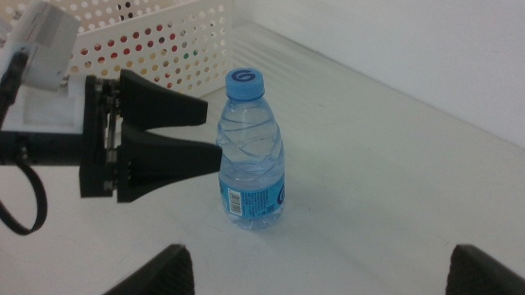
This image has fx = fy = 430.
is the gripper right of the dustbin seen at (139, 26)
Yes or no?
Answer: yes
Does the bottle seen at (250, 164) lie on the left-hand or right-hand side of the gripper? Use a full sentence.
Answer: Relative to the gripper, the bottle seen at (250, 164) is on the left.
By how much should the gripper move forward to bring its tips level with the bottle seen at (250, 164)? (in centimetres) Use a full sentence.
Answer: To be level with the bottle seen at (250, 164), the gripper must still advance 25.1 centimetres.
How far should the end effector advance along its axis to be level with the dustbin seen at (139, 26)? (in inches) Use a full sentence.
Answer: In the pointing direction, the distance still to close between the jaws and the dustbin seen at (139, 26) is 15.9 inches.
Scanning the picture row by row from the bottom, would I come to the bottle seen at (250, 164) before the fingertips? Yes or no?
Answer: No.
